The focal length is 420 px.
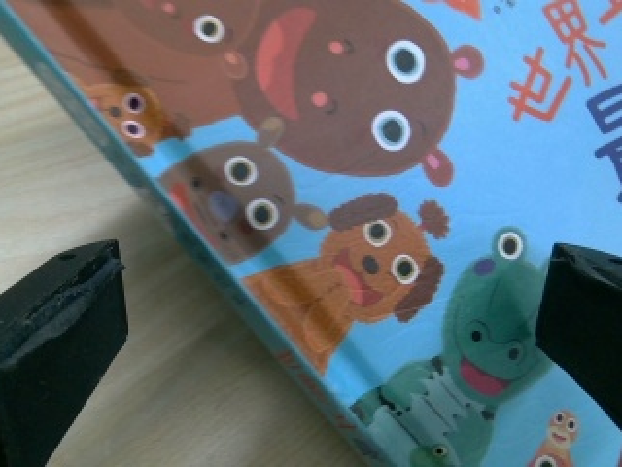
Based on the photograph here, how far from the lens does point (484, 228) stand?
108mm

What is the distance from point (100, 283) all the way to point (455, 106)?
0.305 ft

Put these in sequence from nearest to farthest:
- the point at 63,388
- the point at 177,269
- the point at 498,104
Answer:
the point at 63,388 → the point at 498,104 → the point at 177,269

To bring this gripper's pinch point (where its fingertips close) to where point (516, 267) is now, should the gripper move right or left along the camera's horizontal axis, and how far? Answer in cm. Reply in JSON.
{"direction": "right", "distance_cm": 4.4}

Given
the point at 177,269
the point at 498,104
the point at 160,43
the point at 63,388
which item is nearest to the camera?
the point at 63,388

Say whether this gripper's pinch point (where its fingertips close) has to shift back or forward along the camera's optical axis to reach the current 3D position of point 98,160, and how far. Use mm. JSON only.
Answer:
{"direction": "forward", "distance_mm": 30}

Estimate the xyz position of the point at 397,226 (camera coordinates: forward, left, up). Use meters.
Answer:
(0.104, -0.021, 0.002)

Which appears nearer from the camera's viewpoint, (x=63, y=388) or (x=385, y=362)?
(x=63, y=388)

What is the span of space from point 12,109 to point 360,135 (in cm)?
12.4

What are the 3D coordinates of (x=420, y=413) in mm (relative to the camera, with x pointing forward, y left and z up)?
(104, -27, -44)

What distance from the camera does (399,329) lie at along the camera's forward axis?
10.4 cm

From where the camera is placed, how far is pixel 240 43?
0.094 meters

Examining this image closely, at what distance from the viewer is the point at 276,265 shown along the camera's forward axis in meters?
0.096

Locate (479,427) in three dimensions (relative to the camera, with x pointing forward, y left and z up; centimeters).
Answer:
(11.0, -4.3, -5.0)

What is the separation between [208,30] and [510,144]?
0.080m

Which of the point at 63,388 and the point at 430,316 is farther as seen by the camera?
the point at 430,316

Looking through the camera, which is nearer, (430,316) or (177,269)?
(430,316)

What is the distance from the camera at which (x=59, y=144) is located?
0.142m

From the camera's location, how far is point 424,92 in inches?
4.23

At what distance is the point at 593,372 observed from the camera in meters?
0.075

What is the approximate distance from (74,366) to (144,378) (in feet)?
0.172

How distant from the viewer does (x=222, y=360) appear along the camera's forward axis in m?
0.125

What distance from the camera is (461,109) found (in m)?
0.110

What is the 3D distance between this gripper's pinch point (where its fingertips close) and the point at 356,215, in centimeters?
1.8

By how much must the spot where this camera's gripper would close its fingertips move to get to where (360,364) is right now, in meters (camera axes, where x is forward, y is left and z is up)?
(-0.013, -0.007, -0.024)

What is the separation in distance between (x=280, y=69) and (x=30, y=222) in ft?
0.297

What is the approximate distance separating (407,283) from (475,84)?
5.5cm
